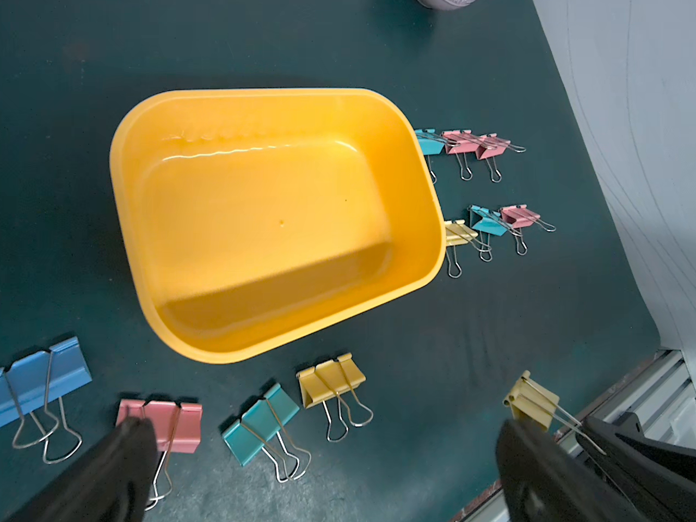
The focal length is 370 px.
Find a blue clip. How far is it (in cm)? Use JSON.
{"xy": [262, 424], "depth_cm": 26.7}
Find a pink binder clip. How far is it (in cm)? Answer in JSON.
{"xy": [519, 217], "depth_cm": 46.3}
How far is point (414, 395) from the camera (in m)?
0.340
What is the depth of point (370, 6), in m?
0.435
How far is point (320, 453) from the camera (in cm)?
28.7
